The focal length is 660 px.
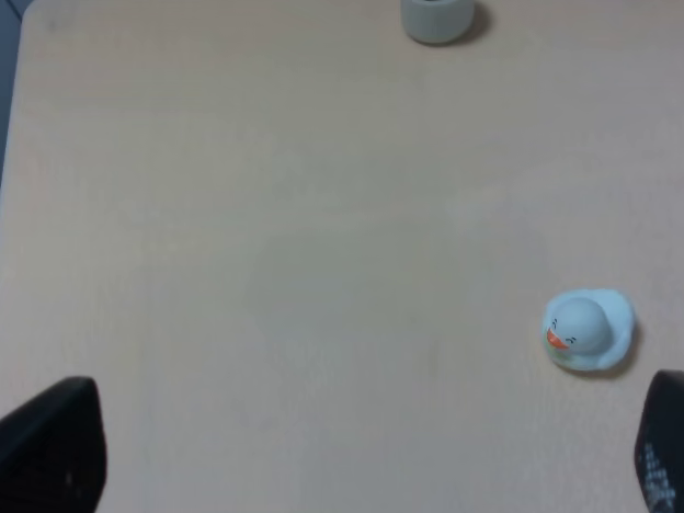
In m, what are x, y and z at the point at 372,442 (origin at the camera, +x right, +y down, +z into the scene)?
(0.016, 0.098, 0.355)

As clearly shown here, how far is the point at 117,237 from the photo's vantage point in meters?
0.47

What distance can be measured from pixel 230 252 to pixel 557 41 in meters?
0.30

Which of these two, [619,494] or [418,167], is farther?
[418,167]

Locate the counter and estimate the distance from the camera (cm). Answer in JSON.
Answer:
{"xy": [266, 266], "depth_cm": 43.5}

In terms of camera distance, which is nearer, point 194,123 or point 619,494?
point 619,494

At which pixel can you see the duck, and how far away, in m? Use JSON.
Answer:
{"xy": [583, 330], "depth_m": 0.347}

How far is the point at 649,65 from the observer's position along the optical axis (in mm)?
496

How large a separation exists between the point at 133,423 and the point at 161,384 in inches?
1.04

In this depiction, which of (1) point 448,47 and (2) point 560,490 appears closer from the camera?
(2) point 560,490

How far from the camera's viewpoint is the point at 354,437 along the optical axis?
35.8cm

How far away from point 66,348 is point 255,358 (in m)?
0.12

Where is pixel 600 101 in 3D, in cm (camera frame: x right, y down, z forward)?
(18.4, -11.1, 48.0)

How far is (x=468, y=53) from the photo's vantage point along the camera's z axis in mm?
530

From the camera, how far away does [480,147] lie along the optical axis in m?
0.47

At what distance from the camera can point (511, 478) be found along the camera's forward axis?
1.097 feet

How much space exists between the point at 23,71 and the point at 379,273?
0.39m

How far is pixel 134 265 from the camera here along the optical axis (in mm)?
449

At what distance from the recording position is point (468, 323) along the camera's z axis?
15.32 inches
